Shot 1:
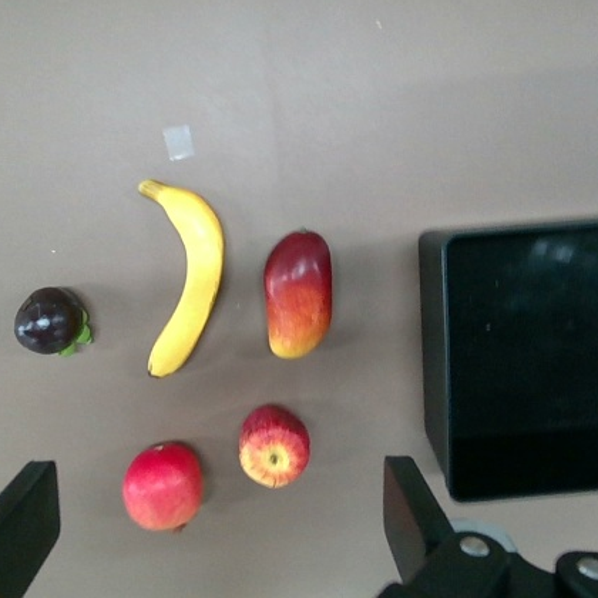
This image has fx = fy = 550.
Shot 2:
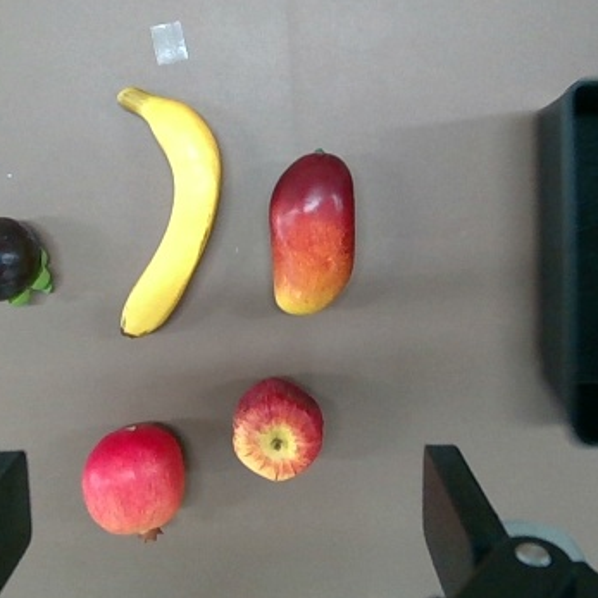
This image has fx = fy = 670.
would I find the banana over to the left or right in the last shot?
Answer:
Left
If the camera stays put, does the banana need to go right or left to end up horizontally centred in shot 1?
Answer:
Right
